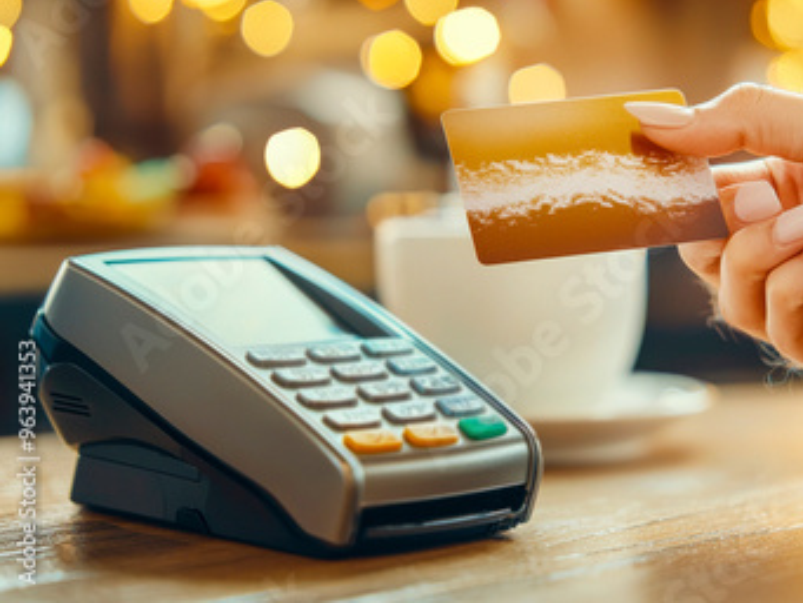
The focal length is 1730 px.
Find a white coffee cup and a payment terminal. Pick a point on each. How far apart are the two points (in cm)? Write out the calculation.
White coffee cup: pixel (516, 314), depth: about 67.7 cm
Payment terminal: pixel (269, 408), depth: about 48.7 cm
Gap across the image: about 6.5 cm
Depth gap = 67.7 - 48.7 = 19.0 cm
Straight-line distance = sqrt(gap across the image^2 + depth gap^2) = sqrt(6.5^2 + 19.0^2) = 20.1 cm
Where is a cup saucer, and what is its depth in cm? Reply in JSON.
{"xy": [622, 420], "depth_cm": 66.9}
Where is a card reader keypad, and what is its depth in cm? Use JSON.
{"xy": [380, 394], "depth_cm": 51.1}
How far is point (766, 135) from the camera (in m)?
0.569
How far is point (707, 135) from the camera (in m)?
0.553
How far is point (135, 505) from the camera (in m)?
0.523
